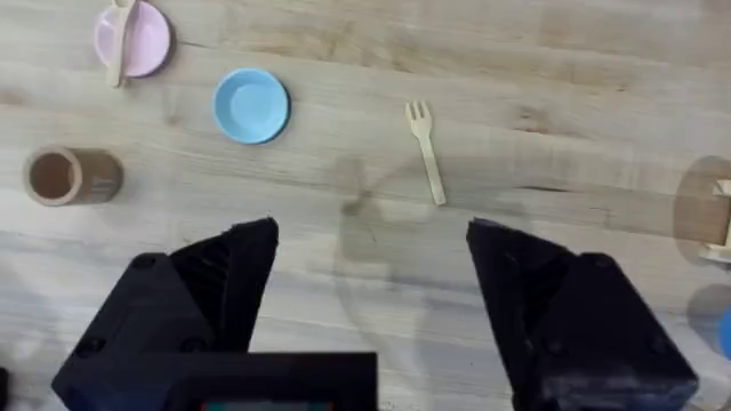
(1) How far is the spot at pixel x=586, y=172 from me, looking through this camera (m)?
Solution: 0.450 m
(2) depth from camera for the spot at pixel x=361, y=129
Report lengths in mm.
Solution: 449 mm
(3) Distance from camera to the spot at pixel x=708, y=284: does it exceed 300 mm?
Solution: yep
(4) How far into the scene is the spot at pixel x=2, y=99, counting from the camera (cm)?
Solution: 44.8 cm
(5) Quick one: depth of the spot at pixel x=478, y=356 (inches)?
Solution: 18.1 in
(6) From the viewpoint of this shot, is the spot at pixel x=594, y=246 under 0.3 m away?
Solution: nope
